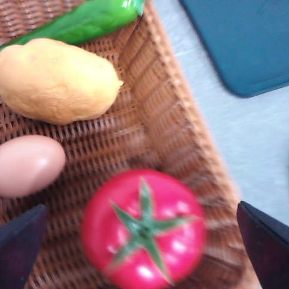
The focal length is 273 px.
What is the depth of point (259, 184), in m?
0.265
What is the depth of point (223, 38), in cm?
30.8
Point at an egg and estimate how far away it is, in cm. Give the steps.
Location: (23, 165)
Edges: (11, 139), (35, 192)
Span in the image = sqrt((35 - 11)**2 + (192 - 139)**2) = 58 px
Real span ~ 4.3 cm
Distance from the camera = focal length * real span / span in the image = 273 * 4.3 / 58 = 20.2 cm
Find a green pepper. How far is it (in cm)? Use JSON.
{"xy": [75, 25], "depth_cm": 23.9}
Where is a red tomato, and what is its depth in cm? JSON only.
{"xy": [144, 230], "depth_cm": 16.4}
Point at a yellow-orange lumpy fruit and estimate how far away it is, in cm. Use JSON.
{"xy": [56, 80], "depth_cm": 20.1}
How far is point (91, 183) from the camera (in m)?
0.238
